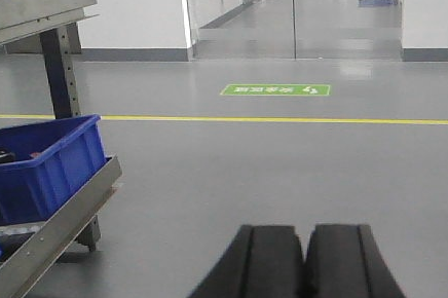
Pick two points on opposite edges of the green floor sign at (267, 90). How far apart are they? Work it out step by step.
True span ≈ 71.6 cm
Edges: (222, 90), (329, 90)
Span in the image = 329 - 222 = 107 px
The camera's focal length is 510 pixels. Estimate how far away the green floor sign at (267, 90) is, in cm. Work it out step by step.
Distance = focal length * true span / span in the image = 510 * 71.6 / 107 = 341.3 cm
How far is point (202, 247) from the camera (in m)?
1.71
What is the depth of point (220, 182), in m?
2.14
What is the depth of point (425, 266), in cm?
158.9
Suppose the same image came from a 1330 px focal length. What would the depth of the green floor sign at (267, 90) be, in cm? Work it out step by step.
Distance = focal length * true span / span in the image = 1330 * 71.6 / 107 = 890.0 cm
